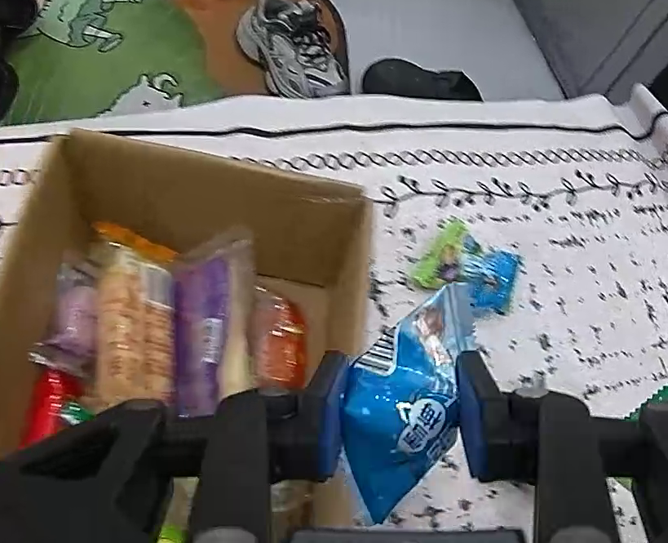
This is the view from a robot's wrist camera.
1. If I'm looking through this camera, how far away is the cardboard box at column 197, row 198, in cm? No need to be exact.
approx. 28 cm
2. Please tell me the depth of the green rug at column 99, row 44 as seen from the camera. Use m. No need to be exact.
approx. 0.95 m
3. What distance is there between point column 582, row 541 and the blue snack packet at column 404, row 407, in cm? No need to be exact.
approx. 7 cm
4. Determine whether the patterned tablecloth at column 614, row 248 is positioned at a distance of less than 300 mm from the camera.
no
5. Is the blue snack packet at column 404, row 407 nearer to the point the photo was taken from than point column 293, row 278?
yes
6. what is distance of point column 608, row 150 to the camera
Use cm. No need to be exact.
approx. 44 cm
